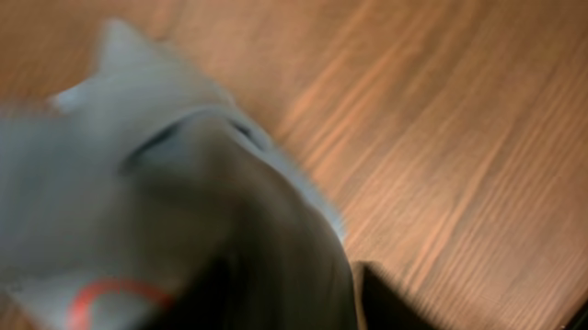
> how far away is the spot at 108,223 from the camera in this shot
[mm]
197 mm
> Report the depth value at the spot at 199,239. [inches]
8 in
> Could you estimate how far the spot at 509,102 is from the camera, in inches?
10 in
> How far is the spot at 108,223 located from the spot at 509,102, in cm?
32 cm
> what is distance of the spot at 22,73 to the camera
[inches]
7 in
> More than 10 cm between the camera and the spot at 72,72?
yes
